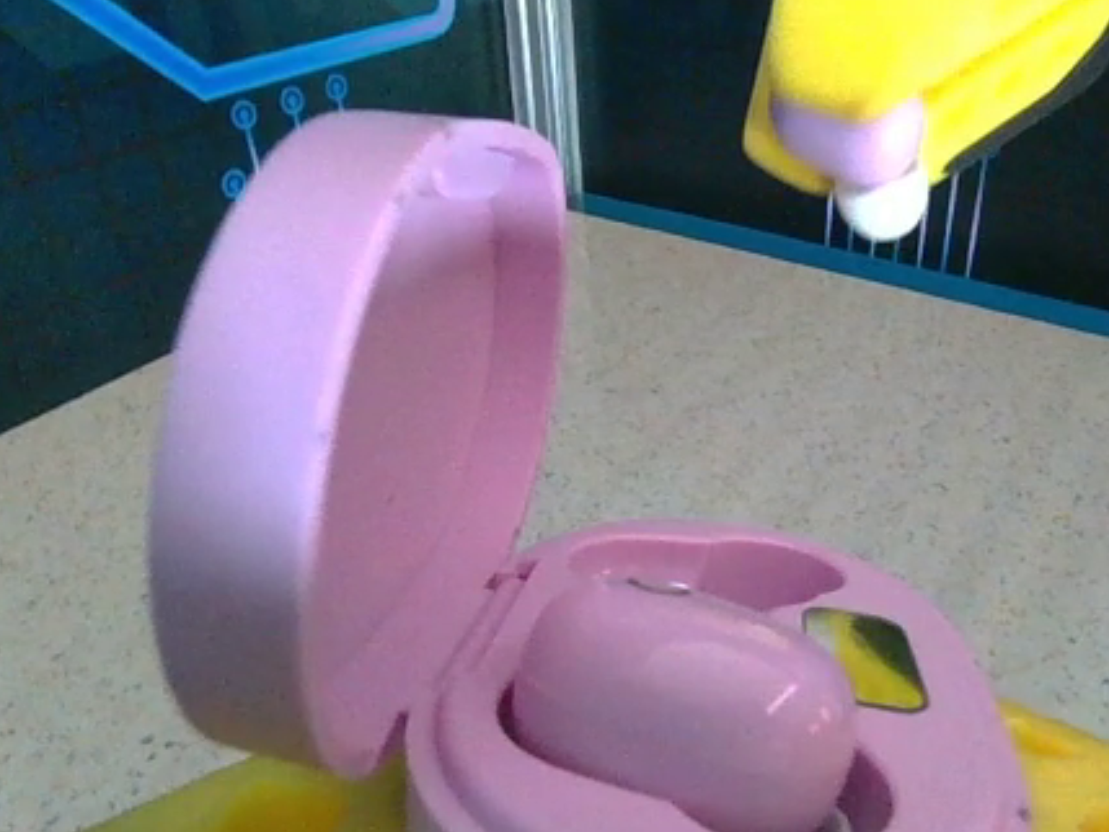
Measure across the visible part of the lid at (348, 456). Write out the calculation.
Physical span ≈ 4.1 cm
Opposite edges: (298, 761), (406, 113)
Span in the image = sqrt((406 - 298)^2 + (761 - 113)^2) = 657 px
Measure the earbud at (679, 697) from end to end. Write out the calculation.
Physical span ≈ 2.2 cm
Opposite edges: (532, 636), (849, 769)
Span in the image = sqrt((849 - 532)^2 + (769 - 636)^2) = 344 px
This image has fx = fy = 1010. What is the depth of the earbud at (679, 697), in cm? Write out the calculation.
Depth = focal length * physical span / span in the image = 1010 * 2.2 / 344 = 6.5 cm
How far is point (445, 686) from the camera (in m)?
0.069
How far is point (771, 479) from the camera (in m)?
0.501
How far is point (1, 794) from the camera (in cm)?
34.7
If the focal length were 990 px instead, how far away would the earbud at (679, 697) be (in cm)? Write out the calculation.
Depth = focal length * physical span / span in the image = 990 * 2.2 / 344 = 6.3 cm
